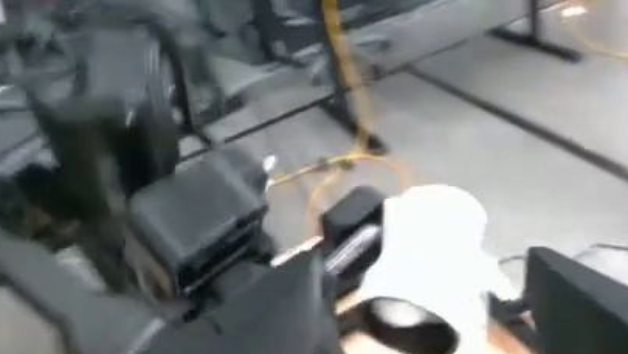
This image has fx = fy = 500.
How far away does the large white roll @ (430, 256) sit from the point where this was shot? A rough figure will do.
18 in

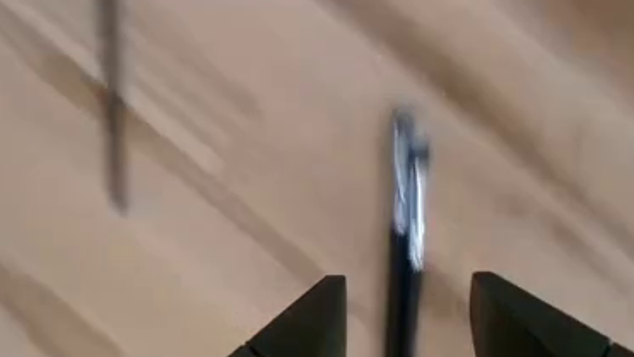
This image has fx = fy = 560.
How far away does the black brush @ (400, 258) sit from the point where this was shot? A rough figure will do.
9 in

